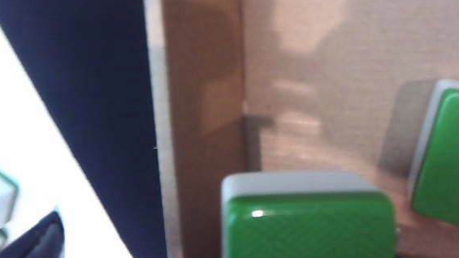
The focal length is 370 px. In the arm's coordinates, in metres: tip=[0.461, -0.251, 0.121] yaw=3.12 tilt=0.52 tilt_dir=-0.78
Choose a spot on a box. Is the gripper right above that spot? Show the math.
Box: pixel (310, 9)
Where the gripper would land: (279, 145)
Error right in the picture ≈ 0.011 m
Error up in the picture ≈ 0.057 m
Picture right, in the arm's axes = (cos(yaw), sin(yaw)) = (cos(3.12), sin(3.12)) = (-1.000, 0.022)
Picture up, in the arm's axes = (-sin(yaw), cos(yaw)) = (-0.022, -1.000)
Move = error right * picture right + error up * picture up = 0.011 * (-1.000, 0.022) + 0.057 * (-0.022, -1.000) = (-0.012, -0.057) m
Target = tip + move = (0.461, -0.251) + (-0.012, -0.057) = (0.449, -0.308) m
Distance to move = sqrt((-0.012)^2 + (-0.057)^2) = 0.058 m
Lined up (within 0.02 m)? 0.058 >= 0.02, so no
